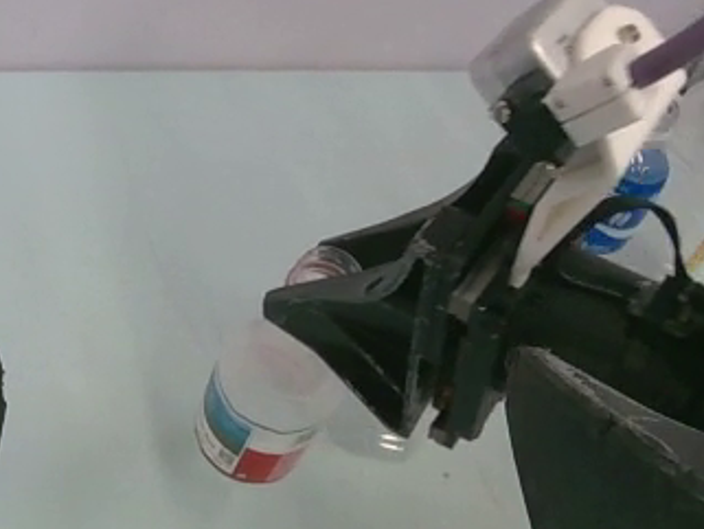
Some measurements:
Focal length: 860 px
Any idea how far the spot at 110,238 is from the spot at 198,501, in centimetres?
Around 22.4 centimetres, point to point.
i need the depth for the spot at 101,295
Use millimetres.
Roughly 593 millimetres from the viewpoint.
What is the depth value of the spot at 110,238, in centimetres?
Roughly 63.4 centimetres.
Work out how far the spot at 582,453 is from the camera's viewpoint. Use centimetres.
It's 11.9 centimetres away.
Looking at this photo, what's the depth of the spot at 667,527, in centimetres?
Somewhere near 9.5 centimetres.
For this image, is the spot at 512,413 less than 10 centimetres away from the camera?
nope
